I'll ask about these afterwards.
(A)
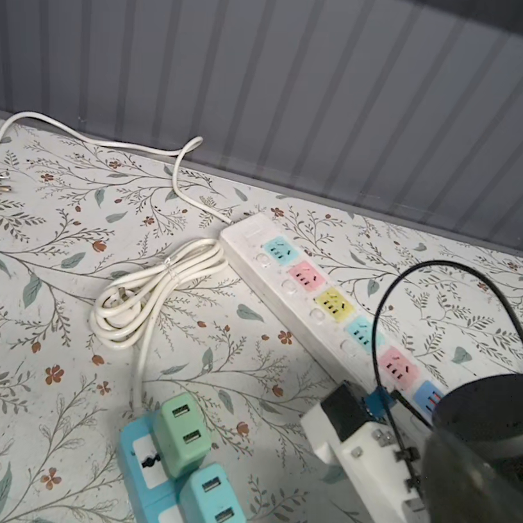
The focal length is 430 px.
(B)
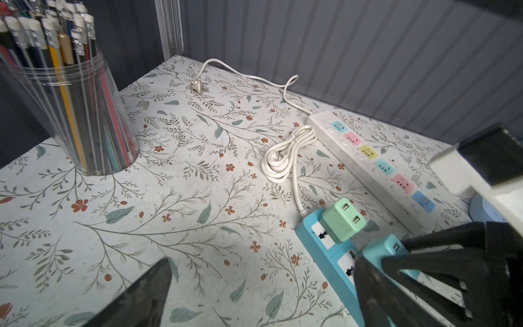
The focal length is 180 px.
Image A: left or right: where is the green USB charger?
left
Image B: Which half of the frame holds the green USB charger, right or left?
right
